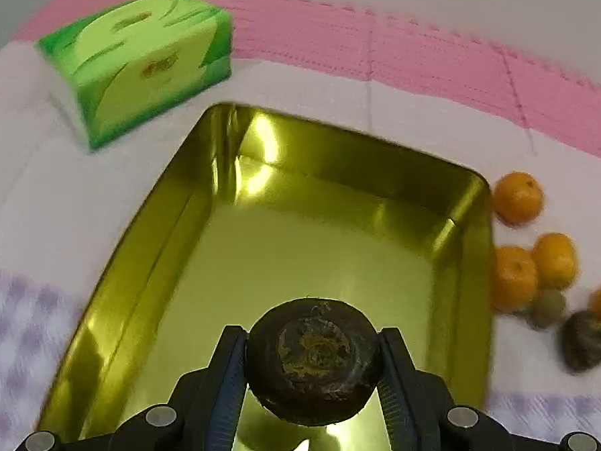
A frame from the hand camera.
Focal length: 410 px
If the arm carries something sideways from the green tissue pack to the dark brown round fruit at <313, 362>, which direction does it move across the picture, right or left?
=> right
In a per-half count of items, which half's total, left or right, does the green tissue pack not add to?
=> right
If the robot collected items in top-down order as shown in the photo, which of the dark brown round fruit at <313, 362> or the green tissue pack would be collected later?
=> the dark brown round fruit
